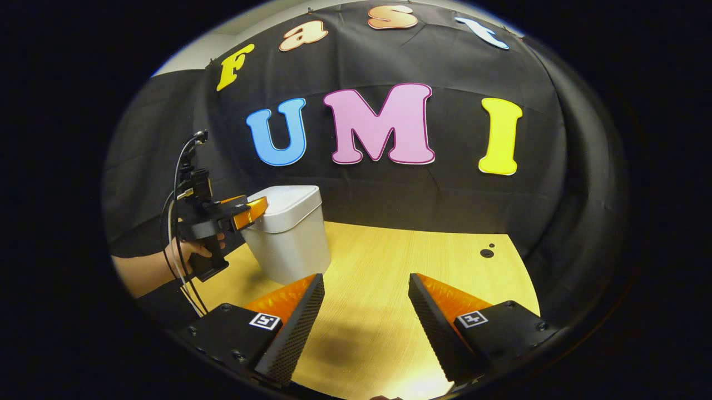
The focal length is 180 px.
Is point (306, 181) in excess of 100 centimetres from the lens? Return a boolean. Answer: False
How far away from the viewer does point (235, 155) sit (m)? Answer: Roughly 0.713 metres.
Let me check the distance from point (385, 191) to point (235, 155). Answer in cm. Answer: Somewhere around 76.9 centimetres.
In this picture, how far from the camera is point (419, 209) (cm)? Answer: Close to 64.7 centimetres.
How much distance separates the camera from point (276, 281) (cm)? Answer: 47.9 centimetres, roughly.
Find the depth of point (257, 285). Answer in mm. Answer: Roughly 457 millimetres.
